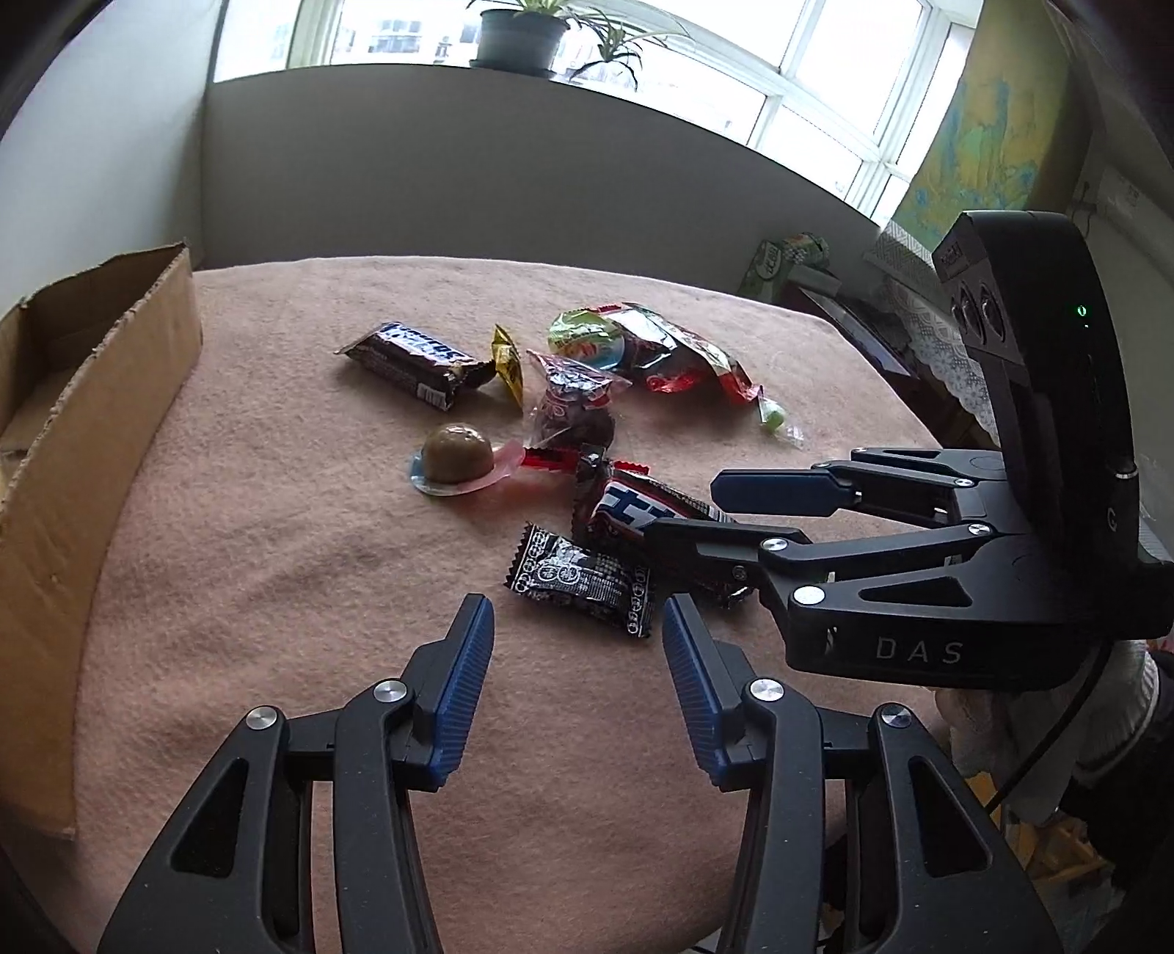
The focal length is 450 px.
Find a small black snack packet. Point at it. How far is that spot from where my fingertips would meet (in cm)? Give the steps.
Where the fingertips would meet: at (577, 605), depth: about 13.1 cm
Small black snack packet: at (556, 571), depth: about 14.5 cm
Forward = object depth - fingertip depth = 14.5 - 13.1 = 1.4 cm
Right of the fingertips: about -0.7 cm
Down from the fingertips: about -0.8 cm
Straight-line distance = sqrt(forward^2 + right^2 + down^2) = sqrt(1.4^2 + (-0.7)^2 + (-0.8)^2) = 1.8 cm
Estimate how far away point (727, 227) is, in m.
0.792
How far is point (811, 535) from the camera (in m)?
0.205
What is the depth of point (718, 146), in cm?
64.0
